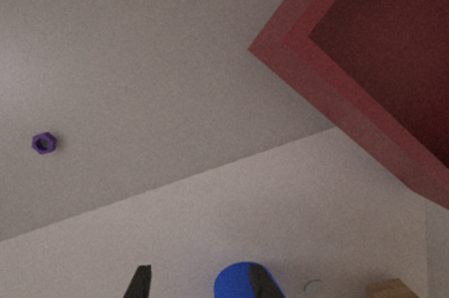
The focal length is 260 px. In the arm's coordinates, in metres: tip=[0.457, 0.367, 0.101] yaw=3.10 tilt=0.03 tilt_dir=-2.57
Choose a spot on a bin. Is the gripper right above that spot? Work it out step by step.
Bin: at (407, 55)
Where the gripper would land: (192, 209)
Error right in the picture ~ 0.134 m
Error up in the picture ~ 0.111 m
Picture right, in the arm's axes = (cos(yaw), sin(yaw)) = (cos(3.10), sin(3.10)) = (-0.999, 0.042)
Picture up, in the arm's axes = (-sin(yaw), cos(yaw)) = (-0.042, -0.999)
Move = error right * picture right + error up * picture up = 0.134 * (-0.999, 0.042) + 0.111 * (-0.042, -0.999) = (-0.139, -0.105) m
Goal = tip + move = (0.457, 0.367) + (-0.139, -0.105) = (0.318, 0.262) m
Length of the move = sqrt((-0.139)**2 + (-0.105)**2) = 0.174 m
Lined up (within 0.02 m)? 0.174 >= 0.02, so no
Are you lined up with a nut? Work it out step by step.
Nut: at (40, 147)
Where the gripper would land: (192, 209)
Error right in the picture ~ -0.103 m
Error up in the picture ~ 0.050 m
Picture right, in the arm's axes = (cos(yaw), sin(yaw)) = (cos(3.10), sin(3.10)) = (-0.999, 0.042)
Picture up, in the arm's axes = (-sin(yaw), cos(yaw)) = (-0.042, -0.999)
Move = error right * picture right + error up * picture up = -0.103 * (-0.999, 0.042) + 0.050 * (-0.042, -0.999) = (0.101, -0.054) m
Goal = tip + move = (0.457, 0.367) + (0.101, -0.054) = (0.558, 0.313) m
Length of the move = sqrt(0.101**2 + (-0.054)**2) = 0.115 m
Lined up (within 0.02 m)? 0.115 >= 0.02, so no
